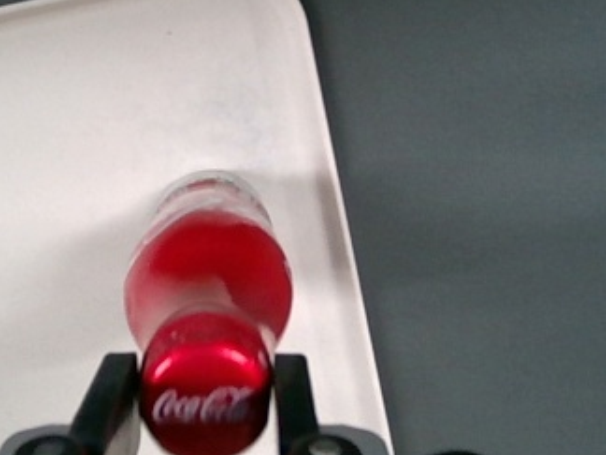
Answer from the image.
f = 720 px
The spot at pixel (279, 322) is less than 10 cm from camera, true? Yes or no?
no
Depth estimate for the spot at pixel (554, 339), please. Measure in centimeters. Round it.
35 cm
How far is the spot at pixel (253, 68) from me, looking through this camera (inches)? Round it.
12 in
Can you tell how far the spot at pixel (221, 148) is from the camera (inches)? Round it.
12 in
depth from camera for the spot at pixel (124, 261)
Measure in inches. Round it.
13 in
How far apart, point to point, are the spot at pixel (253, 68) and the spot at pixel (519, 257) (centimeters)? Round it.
15 cm
